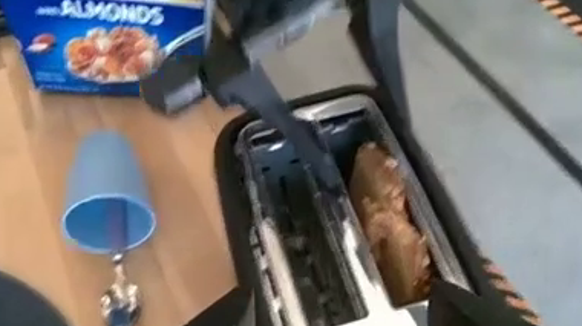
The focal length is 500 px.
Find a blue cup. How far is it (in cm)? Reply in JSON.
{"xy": [107, 218], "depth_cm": 47.7}
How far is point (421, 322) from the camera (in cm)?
25.6
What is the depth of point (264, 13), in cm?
25.1
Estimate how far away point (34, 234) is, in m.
0.47
